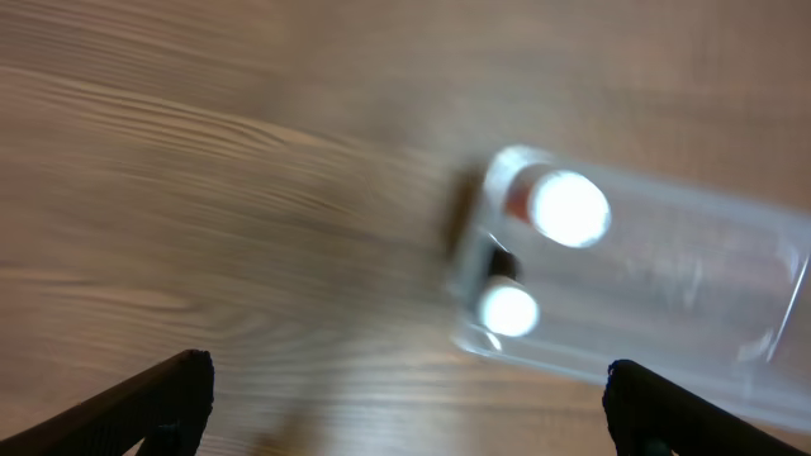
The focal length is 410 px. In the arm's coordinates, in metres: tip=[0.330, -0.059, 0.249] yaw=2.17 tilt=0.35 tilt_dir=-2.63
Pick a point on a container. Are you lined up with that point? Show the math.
Container: at (657, 265)
Spot straight below the gripper: (396, 236)
Offset right in the picture ≈ 0.226 m
Offset up in the picture ≈ -0.024 m
Picture right, in the arm's axes = (cos(yaw), sin(yaw)) = (cos(2.17), sin(2.17)) = (-0.564, 0.826)
Picture up, in the arm's axes = (-sin(yaw), cos(yaw)) = (-0.826, -0.564)
Move = offset right × picture right + offset up × picture up = 0.226 × (-0.564, 0.826) + (-0.024) × (-0.826, -0.564) = (-0.108, 0.200) m
Target = tip + move = (0.330, -0.059) + (-0.108, 0.200) = (0.222, 0.141) m
Length of the move = √((-0.108)² + 0.200²) = 0.227 m
Lined up (within 0.02 m)? 0.227 ≥ 0.02, so no
